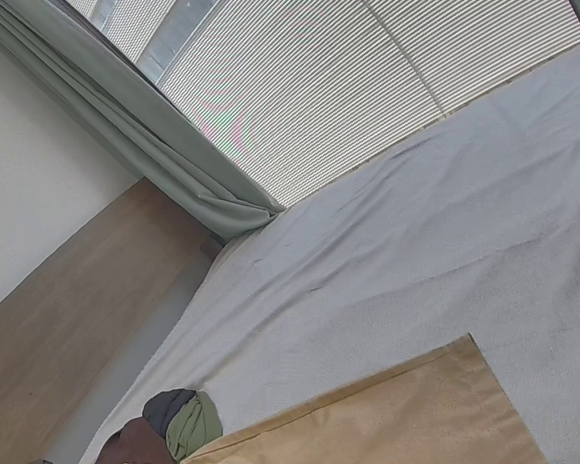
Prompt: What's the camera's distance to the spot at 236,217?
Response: 131.5 centimetres

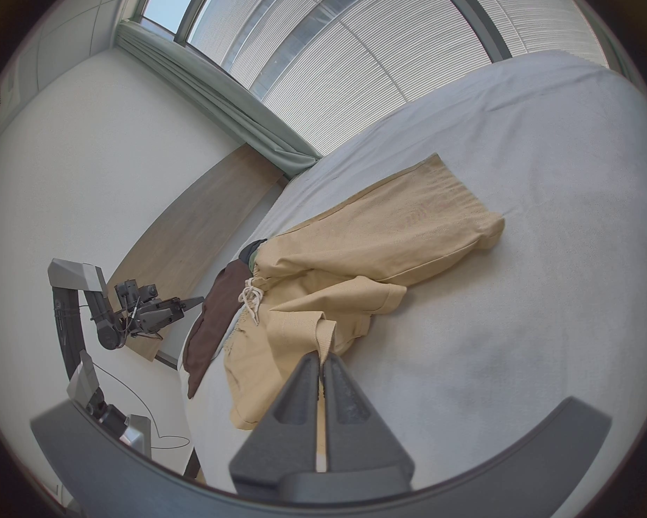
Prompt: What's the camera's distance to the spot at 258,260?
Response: 36.9 centimetres

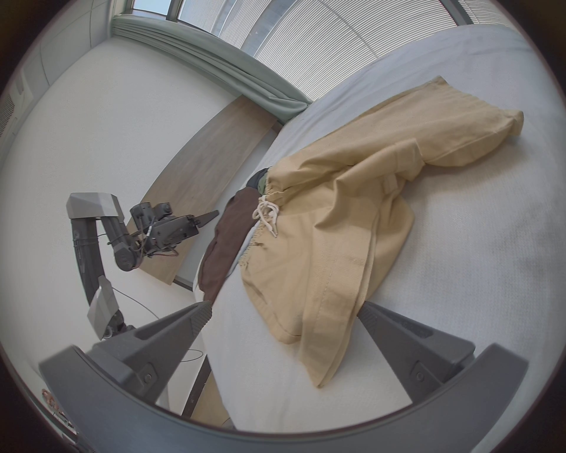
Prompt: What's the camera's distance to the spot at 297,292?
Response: 16.7 centimetres

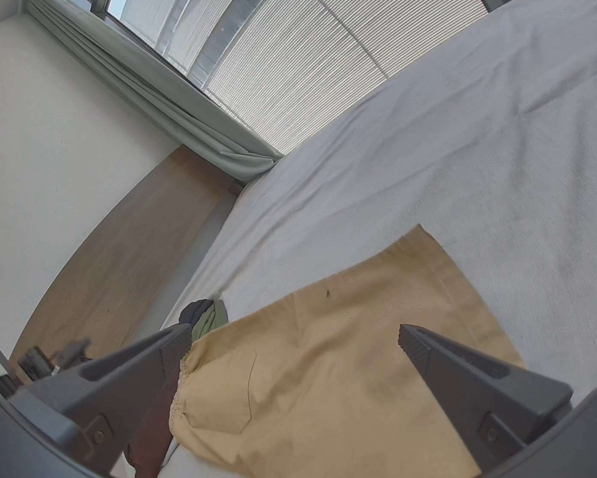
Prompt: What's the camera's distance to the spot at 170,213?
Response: 100.3 centimetres

